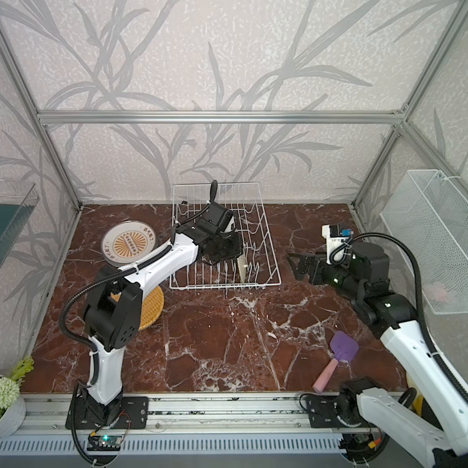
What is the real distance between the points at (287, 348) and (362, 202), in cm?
72.9
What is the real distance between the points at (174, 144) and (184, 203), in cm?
27.6
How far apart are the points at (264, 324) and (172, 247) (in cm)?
47.0
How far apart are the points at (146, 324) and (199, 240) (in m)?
0.381
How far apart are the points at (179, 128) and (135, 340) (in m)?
0.707
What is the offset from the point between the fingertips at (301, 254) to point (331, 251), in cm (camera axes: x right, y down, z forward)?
3.1, -1.8, -11.0
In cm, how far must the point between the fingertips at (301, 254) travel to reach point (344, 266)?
13.2
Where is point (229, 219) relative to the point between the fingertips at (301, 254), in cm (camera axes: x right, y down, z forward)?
-19.4, -9.2, -3.5
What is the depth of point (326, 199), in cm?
128.0
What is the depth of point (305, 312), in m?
0.934
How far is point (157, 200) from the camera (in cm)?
127.3
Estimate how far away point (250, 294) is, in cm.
97.3
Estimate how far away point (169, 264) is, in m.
0.581
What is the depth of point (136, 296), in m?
0.486
